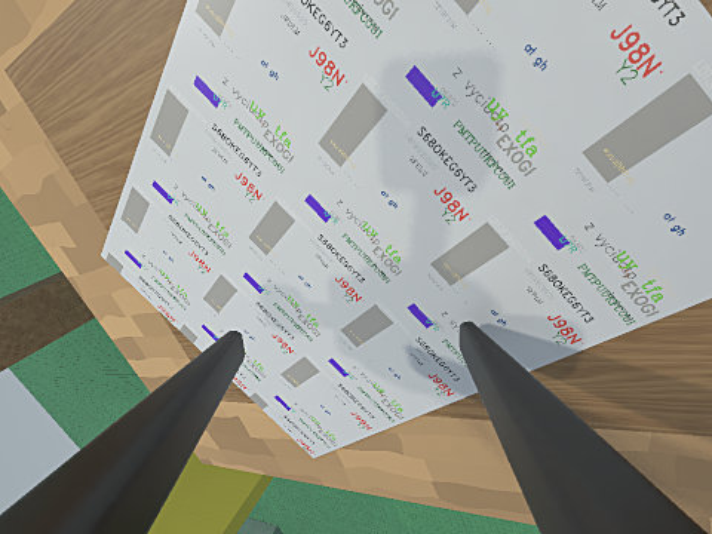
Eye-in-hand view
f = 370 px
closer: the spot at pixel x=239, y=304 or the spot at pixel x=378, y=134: the spot at pixel x=378, y=134
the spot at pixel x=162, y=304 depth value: 26.3 centimeters
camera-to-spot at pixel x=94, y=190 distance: 23.4 centimeters
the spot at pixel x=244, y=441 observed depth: 31.3 centimeters
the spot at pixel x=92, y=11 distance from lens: 17.1 centimeters
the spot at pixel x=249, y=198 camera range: 18.3 centimeters
